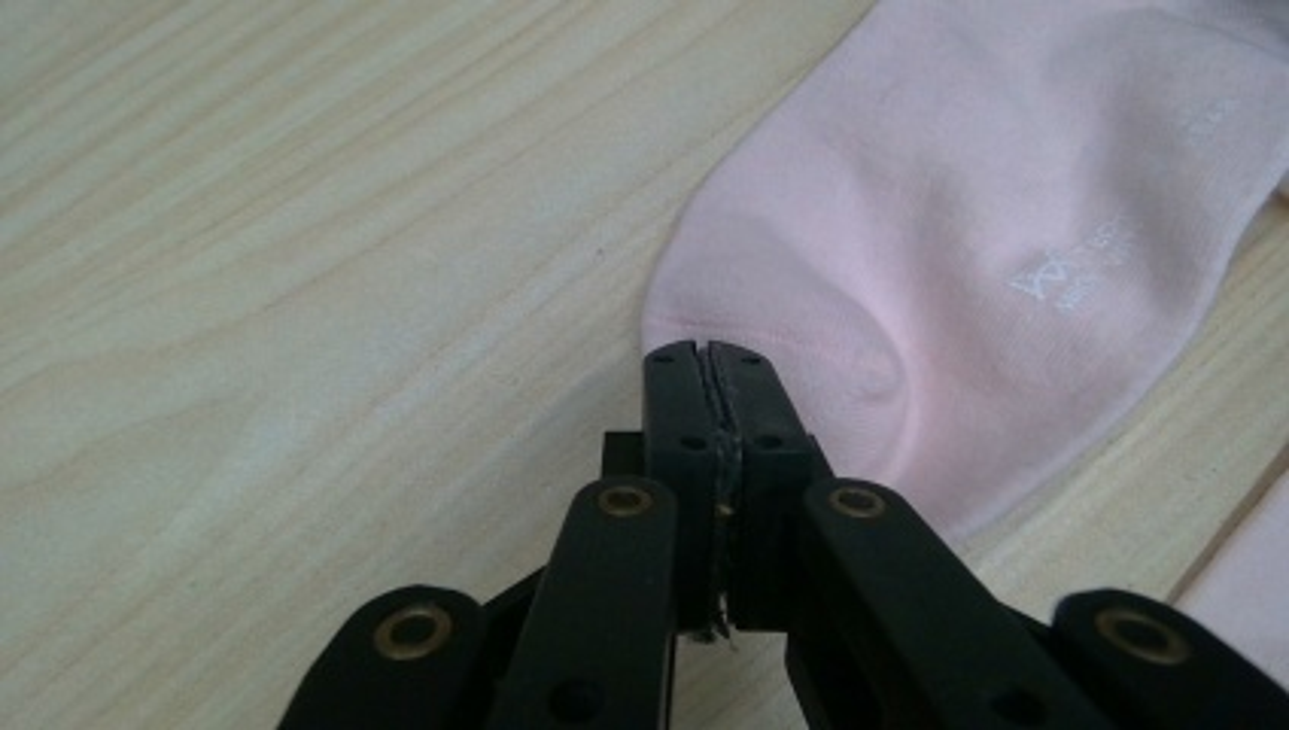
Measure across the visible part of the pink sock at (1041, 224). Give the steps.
True span ~ 8.4 cm
Opposite edges: (811, 74), (1196, 325)
Apparent span = sqrt((1196 - 811)**2 + (325 - 74)**2) = 460 px
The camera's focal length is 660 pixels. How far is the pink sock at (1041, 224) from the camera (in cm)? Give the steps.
Distance from the camera = focal length * true span / apparent span = 660 * 8.4 / 460 = 12.1 cm
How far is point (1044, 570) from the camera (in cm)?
11.0
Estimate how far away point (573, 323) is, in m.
0.120
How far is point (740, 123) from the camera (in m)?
0.130
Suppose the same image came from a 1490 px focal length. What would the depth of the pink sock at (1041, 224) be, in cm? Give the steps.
Distance from the camera = focal length * true span / apparent span = 1490 * 8.4 / 460 = 27.2 cm
